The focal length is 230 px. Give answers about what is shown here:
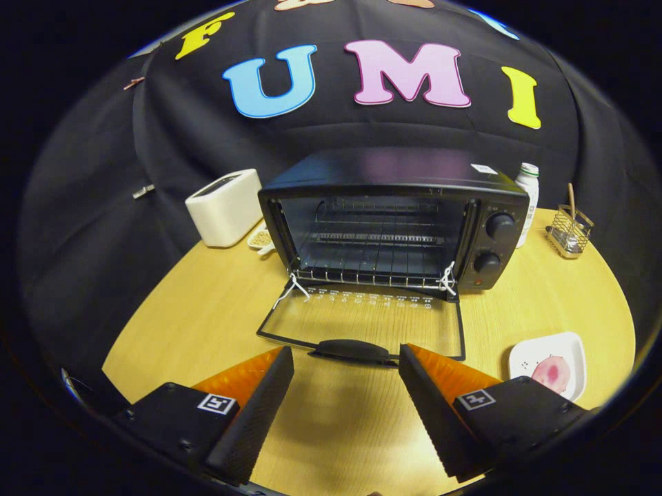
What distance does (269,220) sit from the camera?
30.0 centimetres

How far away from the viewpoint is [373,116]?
540 mm

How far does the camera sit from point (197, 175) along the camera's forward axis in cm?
68.4

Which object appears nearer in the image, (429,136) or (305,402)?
(305,402)

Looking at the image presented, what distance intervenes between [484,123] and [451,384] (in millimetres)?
767

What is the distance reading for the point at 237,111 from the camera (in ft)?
1.857

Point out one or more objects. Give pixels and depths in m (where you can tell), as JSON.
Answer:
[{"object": "dark handle", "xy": [353, 350], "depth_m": 0.249}, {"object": "white toaster", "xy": [225, 207], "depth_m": 0.499}, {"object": "round table", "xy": [197, 317], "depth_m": 0.381}, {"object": "black toaster oven", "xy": [394, 220]}, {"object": "small dish", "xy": [261, 239], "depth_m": 0.540}, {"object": "wire holder", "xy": [569, 233]}]

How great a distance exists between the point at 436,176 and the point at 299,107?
1.794 ft

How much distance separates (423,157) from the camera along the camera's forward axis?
30.6 cm

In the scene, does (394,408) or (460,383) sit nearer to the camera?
(460,383)

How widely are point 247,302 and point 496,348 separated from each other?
0.425 meters

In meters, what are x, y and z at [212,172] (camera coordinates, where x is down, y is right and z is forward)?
(-0.313, -0.432, 0.694)

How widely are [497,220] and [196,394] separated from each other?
0.996 feet

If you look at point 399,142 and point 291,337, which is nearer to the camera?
point 291,337

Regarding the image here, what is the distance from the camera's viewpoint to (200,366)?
11.03 inches

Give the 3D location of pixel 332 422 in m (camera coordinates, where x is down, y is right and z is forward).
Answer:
(0.237, -0.004, 0.189)

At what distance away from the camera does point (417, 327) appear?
0.924 ft

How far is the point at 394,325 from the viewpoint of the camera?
0.294 m
